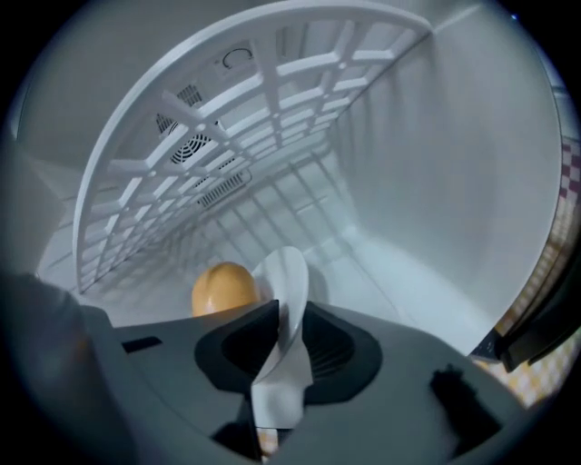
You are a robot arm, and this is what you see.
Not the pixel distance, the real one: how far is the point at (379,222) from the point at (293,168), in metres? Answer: 0.134 metres
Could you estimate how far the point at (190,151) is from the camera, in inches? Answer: 5.9 inches
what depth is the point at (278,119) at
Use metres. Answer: 0.080 metres
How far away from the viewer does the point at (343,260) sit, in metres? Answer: 0.178 metres
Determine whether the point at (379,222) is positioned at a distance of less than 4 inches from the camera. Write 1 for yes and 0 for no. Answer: 0
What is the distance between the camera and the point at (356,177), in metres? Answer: 0.154 metres
